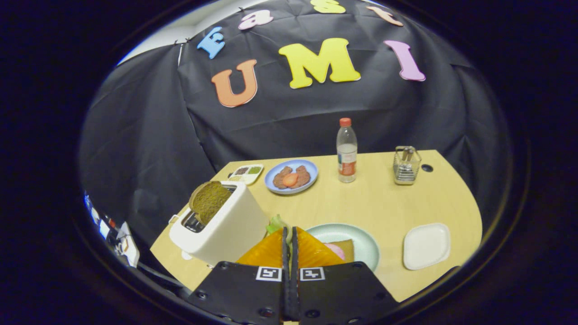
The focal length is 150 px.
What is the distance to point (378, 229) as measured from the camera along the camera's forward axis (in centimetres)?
27.3

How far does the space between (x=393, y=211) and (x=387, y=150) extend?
51.3 centimetres

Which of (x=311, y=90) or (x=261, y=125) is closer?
(x=311, y=90)

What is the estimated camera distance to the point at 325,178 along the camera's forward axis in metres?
0.52

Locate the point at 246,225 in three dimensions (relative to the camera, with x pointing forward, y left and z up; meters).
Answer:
(0.272, 0.098, -0.145)

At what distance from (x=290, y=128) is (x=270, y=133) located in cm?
12.1

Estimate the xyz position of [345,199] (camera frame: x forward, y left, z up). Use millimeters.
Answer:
(404, -154, -117)

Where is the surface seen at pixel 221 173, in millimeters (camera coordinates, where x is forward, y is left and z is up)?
(731, 397, -53)

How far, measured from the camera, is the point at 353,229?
10.96 inches

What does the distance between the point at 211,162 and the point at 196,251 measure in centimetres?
97.5

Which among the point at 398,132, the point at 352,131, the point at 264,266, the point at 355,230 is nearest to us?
the point at 264,266

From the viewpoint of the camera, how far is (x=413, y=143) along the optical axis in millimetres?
604

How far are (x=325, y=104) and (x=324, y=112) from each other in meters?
0.05

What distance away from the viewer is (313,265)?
7.1 cm

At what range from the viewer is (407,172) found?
35.2 cm

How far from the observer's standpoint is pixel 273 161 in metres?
0.76

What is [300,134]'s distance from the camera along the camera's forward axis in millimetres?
775

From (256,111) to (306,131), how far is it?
31.1cm

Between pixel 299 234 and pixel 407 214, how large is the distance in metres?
0.35

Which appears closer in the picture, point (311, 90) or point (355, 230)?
point (355, 230)

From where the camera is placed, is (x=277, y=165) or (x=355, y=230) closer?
(x=355, y=230)

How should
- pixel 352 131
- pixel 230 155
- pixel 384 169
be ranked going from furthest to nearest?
pixel 230 155, pixel 384 169, pixel 352 131

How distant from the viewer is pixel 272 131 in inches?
31.35
